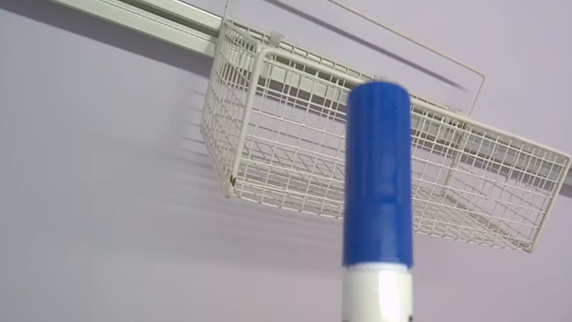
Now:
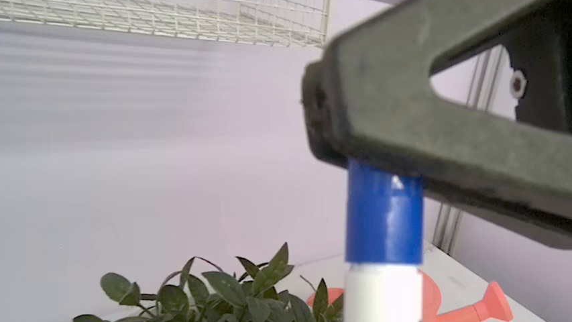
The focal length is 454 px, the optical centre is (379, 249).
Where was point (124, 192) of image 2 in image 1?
[308, 312]
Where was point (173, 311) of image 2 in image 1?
out of view
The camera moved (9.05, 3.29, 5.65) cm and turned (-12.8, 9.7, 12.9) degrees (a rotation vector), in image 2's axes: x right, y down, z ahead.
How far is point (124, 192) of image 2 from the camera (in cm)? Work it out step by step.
Match in image 1: (308, 312)
Lens distortion: small
Corrected for the turn = (308, 312) rotated by (12.8, -9.7, -12.9) degrees = (233, 235)
Disparity in x = 233 - 124 = 109 px
Pixels from centre = 233 - 379 = -146 px
Depth = (focal length * move right - pixels from centre * move ahead) / disparity = (454 * 9.05 - (-146) * 5.65) / 109 = (4108.7 - (-824.9)) / 109 = 4933.6 / 109 = 45.3 cm
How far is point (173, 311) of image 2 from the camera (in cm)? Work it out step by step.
Match in image 1: out of view, so can't triangulate
Estimated depth ≈ 24.0 cm
